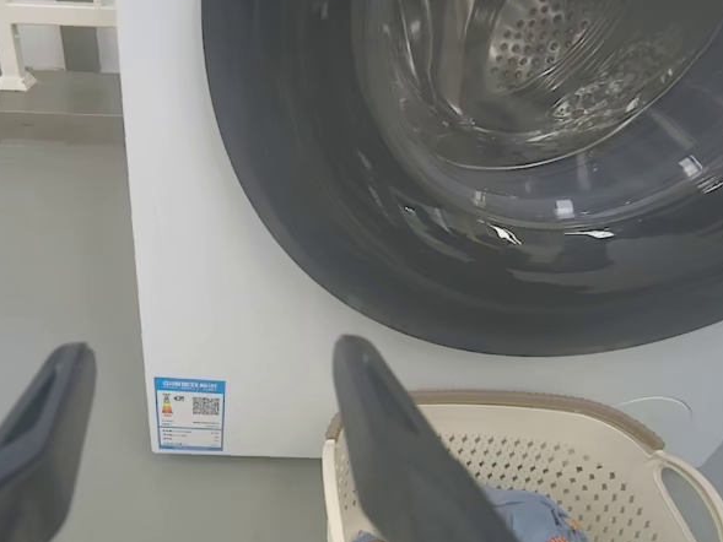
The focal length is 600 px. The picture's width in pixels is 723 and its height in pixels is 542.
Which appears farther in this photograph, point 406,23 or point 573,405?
point 573,405

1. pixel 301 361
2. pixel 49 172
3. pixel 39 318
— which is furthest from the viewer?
pixel 49 172

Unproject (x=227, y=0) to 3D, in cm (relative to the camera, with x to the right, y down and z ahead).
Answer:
(-6.9, -14.2, 30.5)

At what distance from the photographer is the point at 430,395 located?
549 mm

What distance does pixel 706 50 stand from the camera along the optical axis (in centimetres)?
45.3

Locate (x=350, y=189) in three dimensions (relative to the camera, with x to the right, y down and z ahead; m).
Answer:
(-0.008, -0.052, 0.395)

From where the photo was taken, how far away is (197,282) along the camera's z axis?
444 millimetres

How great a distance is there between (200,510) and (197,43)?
1.365 feet

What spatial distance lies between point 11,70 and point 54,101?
0.104m

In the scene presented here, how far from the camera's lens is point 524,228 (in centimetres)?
46.4

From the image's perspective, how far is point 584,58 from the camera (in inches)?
18.00

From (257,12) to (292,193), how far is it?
114mm

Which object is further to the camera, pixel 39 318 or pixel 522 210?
pixel 39 318

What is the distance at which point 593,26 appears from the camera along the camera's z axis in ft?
1.458

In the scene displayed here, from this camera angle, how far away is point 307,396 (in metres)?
0.538

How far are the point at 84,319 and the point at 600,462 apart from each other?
561mm

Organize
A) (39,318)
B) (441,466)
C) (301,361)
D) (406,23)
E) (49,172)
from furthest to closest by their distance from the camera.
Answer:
(49,172) → (39,318) → (301,361) → (406,23) → (441,466)

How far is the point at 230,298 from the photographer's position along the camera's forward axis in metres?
0.458

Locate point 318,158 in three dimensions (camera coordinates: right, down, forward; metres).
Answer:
(-0.027, -0.069, 0.377)

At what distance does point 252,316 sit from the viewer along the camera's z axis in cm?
47.2

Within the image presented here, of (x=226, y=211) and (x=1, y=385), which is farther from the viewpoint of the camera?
(x=1, y=385)

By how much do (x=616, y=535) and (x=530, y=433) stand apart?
0.327ft

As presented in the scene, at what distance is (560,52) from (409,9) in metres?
0.121
